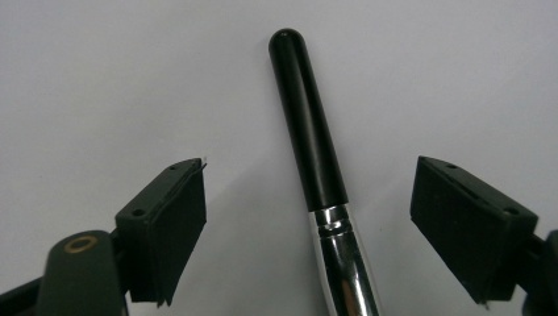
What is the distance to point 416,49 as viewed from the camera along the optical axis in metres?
0.132

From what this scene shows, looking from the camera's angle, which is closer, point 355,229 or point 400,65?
point 355,229

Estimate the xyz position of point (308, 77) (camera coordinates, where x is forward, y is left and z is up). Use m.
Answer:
(0.104, -0.011, 0.030)

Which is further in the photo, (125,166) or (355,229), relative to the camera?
(125,166)

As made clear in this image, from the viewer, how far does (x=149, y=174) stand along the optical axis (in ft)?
0.435

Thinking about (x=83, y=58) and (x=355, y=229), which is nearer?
(x=355, y=229)

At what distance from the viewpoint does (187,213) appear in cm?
7.9

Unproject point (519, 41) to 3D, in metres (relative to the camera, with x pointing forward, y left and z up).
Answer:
(0.128, -0.108, 0.053)

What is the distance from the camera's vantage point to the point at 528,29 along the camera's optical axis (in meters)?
0.129

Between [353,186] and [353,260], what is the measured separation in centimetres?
3.3

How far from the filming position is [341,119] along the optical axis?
0.130 meters

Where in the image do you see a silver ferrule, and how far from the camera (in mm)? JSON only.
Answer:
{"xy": [342, 263], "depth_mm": 104}

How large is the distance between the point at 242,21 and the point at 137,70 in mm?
57

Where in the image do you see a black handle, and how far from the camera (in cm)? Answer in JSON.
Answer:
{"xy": [308, 125], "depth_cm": 11.6}

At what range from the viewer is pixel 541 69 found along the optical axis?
0.126m

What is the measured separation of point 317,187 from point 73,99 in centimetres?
12.8

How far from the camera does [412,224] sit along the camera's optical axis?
0.396 ft

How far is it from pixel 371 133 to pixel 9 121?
17.7 centimetres

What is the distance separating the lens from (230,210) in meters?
0.128
